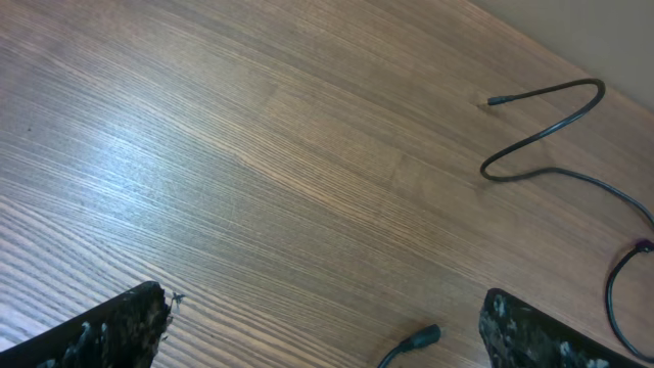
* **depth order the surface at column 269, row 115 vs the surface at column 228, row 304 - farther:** surface at column 269, row 115
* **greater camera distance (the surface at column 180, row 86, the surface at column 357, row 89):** surface at column 357, row 89
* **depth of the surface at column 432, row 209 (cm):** 38
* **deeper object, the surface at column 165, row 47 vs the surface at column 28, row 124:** surface at column 165, row 47
